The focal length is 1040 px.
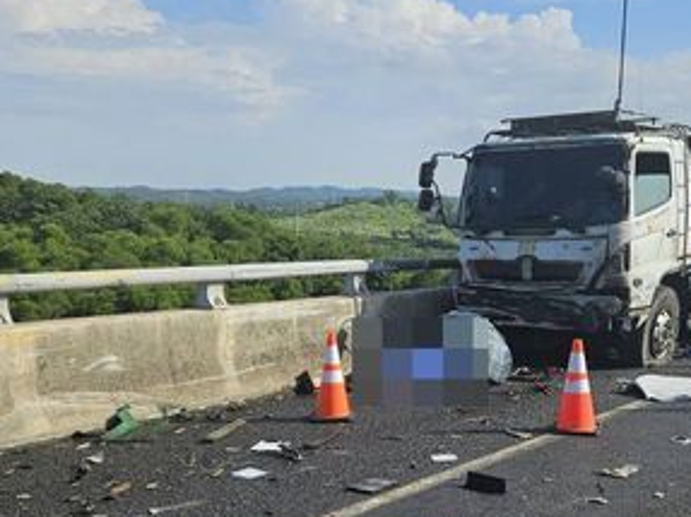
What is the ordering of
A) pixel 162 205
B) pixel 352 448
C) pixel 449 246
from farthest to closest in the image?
pixel 162 205, pixel 449 246, pixel 352 448

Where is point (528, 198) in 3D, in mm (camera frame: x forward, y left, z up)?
(11238, -1986, 657)

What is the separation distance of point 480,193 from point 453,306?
4.75 ft

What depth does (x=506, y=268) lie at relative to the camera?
1116cm

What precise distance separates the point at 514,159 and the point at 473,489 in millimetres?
6005

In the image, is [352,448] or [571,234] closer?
[352,448]

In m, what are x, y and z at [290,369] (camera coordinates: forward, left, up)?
(10.26, 0.53, -1.09)

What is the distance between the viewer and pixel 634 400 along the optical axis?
932 cm

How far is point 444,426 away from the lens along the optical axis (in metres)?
8.23

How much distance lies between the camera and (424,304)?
12240mm

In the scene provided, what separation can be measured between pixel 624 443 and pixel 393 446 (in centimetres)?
171

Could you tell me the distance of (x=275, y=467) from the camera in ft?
22.6

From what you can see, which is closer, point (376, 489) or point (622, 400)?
point (376, 489)

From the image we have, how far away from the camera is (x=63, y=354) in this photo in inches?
316

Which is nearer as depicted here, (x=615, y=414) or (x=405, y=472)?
(x=405, y=472)

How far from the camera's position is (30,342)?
7802 mm

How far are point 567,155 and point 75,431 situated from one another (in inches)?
231

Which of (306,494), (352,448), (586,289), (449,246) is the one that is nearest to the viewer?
(306,494)

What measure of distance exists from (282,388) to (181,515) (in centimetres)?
439

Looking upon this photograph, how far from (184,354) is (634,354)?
16.3 feet

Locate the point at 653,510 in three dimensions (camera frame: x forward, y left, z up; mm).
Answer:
(5573, -1720, -1411)

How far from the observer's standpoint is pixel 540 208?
11.1 m

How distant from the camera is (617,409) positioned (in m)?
8.82
